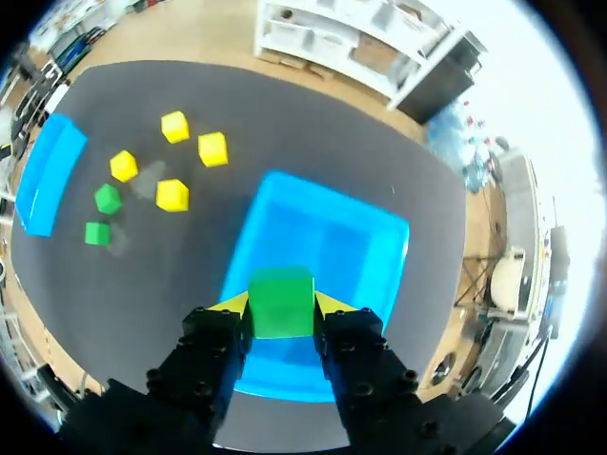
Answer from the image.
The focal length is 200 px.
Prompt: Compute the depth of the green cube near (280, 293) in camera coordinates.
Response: 9.6 cm.

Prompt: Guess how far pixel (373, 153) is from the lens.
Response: 29.6 cm.

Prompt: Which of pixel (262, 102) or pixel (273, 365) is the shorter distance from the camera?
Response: Pixel (273, 365).

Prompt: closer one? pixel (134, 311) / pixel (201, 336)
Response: Pixel (201, 336).

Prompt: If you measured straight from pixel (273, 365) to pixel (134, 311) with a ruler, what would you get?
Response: 21.1 cm.

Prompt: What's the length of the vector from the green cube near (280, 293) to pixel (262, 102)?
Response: 29.2 cm.

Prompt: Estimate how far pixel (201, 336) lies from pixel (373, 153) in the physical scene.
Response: 32.1 cm.

